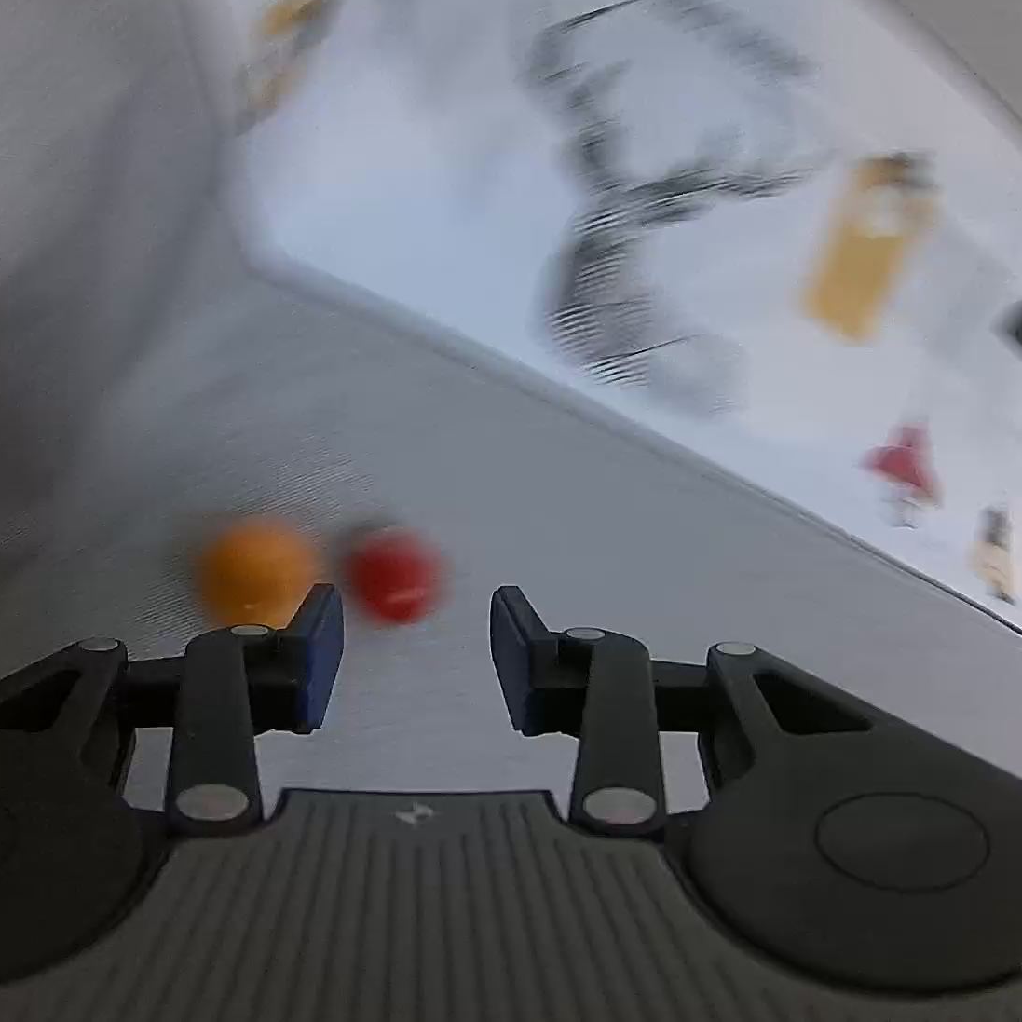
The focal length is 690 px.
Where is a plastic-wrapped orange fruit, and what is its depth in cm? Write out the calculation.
Location: (256, 569)
Endpoints: (194, 568), (317, 575)
Span in the image = sqrt((317 - 194)**2 + (575 - 568)**2) = 123 px
True span ~ 3.9 cm
Depth = focal length * true span / span in the image = 690 * 3.9 / 123 = 21.9 cm
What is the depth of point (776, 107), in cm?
32.4
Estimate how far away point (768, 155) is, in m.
0.337
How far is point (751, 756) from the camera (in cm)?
6.3
